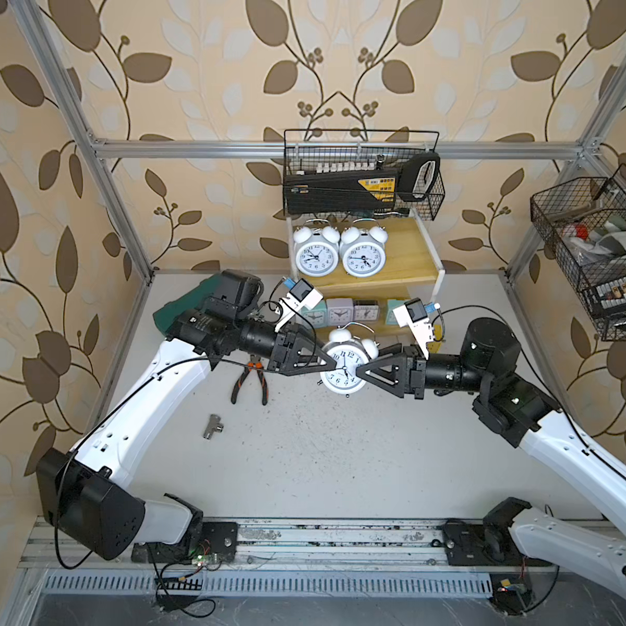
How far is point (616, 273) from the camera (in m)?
0.721
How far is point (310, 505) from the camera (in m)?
0.808
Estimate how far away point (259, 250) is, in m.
1.201
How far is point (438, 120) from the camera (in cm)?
89.3
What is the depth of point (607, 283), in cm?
73.2
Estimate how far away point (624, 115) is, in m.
0.845
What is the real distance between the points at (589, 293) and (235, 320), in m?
0.677
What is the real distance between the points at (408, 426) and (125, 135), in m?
0.974
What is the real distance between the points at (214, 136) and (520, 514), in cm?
100.0
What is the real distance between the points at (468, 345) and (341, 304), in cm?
35.8
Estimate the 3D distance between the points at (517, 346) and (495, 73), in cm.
64.1
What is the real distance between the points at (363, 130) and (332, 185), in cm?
18.9
